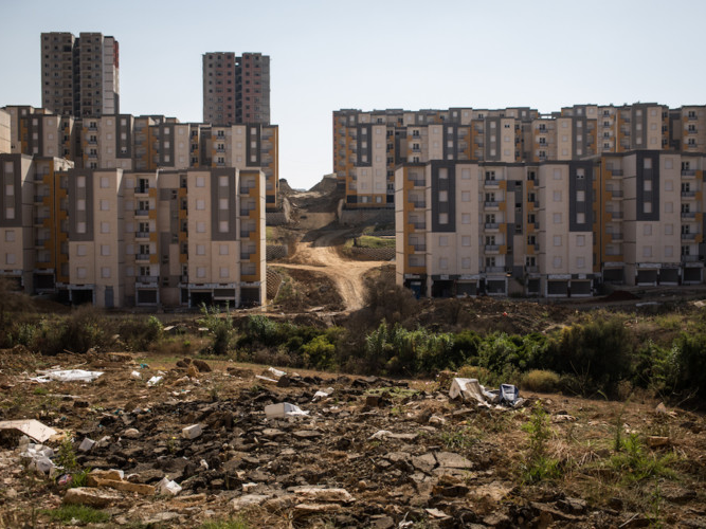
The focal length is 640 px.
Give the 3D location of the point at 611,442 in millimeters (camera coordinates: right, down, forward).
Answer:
(5812, 4014, 14524)

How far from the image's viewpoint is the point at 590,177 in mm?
65537

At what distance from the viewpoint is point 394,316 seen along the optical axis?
46888mm

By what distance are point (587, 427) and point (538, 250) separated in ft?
170

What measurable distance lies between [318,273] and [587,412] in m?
52.6

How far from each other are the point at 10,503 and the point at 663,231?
68.9 meters

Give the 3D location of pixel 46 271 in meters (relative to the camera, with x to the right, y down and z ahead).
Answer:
(-30.85, 0.69, 64.62)

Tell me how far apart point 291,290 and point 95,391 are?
148 ft

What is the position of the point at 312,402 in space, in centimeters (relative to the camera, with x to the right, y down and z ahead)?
(-122, 419, 1954)

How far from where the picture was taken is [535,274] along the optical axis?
217ft

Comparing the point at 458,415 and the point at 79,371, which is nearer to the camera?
the point at 458,415

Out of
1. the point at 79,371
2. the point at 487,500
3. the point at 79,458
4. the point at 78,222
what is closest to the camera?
the point at 487,500

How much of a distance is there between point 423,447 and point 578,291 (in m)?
55.5

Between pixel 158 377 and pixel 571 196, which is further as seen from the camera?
pixel 571 196

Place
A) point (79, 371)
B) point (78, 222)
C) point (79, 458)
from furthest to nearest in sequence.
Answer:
1. point (78, 222)
2. point (79, 371)
3. point (79, 458)

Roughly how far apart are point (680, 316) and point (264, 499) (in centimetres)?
3878

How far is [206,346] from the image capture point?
36.7 meters

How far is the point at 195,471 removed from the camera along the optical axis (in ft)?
43.8

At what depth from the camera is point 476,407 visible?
18061mm

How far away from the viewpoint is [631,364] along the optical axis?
29365mm

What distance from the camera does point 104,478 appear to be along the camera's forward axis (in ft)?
41.9

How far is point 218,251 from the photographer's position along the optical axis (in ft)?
200

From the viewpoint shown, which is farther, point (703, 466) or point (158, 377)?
point (158, 377)
